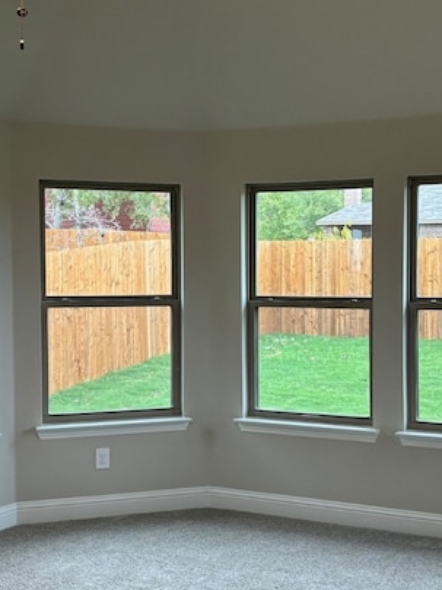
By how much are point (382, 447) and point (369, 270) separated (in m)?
1.04

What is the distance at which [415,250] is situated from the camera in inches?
190

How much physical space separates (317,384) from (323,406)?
0.14 metres

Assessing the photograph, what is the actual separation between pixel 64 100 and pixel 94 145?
0.32m

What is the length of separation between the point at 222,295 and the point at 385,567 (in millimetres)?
1925

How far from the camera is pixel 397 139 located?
473 centimetres

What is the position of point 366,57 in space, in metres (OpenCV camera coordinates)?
(0.80, -1.29, 4.52)

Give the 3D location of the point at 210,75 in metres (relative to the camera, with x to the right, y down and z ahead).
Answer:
(-0.05, -1.28, 4.89)

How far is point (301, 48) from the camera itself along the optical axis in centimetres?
461

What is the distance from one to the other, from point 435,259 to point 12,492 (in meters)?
2.86

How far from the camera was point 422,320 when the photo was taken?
481cm

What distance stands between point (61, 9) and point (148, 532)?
2.92 metres

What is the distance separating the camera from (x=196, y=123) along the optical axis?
5.15 metres

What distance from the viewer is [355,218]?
495 cm

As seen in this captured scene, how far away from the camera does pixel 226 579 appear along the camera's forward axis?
4090mm

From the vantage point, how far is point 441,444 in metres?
4.66

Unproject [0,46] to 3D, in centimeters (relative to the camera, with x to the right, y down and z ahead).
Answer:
(-116, -132, 454)

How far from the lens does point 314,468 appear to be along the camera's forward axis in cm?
502
